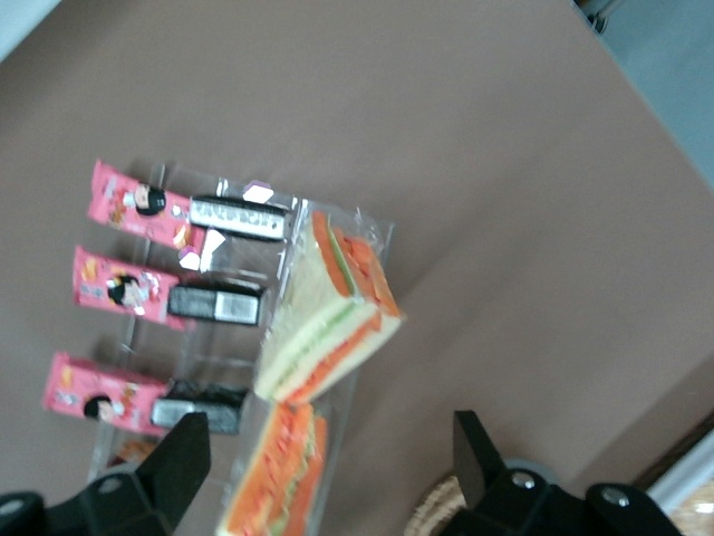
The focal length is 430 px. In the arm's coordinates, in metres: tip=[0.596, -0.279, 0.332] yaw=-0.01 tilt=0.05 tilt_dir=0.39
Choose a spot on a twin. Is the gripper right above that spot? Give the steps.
Twin: at (335, 307)
Spot straight below the gripper: (339, 338)
Error right in the picture ≈ -0.001 m
Error up in the picture ≈ 0.022 m
Picture right, in the arm's axes = (cos(yaw), sin(yaw)) = (cos(-0.01), sin(-0.01)) = (1.000, -0.010)
Picture up, in the arm's axes = (-sin(yaw), cos(yaw)) = (0.010, 1.000)
Move = error right × picture right + error up × picture up = -0.001 × (1.000, -0.010) + 0.022 × (0.010, 1.000) = (-0.001, 0.022) m
New position = tip + move = (0.596, -0.279) + (-0.001, 0.022) = (0.595, -0.257) m
Distance to move = √((-0.001)² + 0.022²) = 0.022 m
Lined up (within 0.02 m)? 0.022 ≥ 0.02, so no
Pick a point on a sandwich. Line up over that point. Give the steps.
Sandwich: at (280, 469)
Spot straight below the gripper: (339, 338)
Error right in the picture ≈ -0.043 m
Error up in the picture ≈ -0.097 m
Picture right, in the arm's axes = (cos(yaw), sin(yaw)) = (cos(-0.01), sin(-0.01)) = (1.000, -0.010)
Picture up, in the arm's axes = (-sin(yaw), cos(yaw)) = (0.010, 1.000)
Move = error right × picture right + error up × picture up = -0.043 × (1.000, -0.010) + (-0.097) × (0.010, 1.000) = (-0.044, -0.097) m
New position = tip + move = (0.596, -0.279) + (-0.044, -0.097) = (0.552, -0.376) m
Distance to move = √((-0.044)² + (-0.097)²) = 0.107 m
Lined up already (within 0.02 m)? 0.107 ≥ 0.02, so no
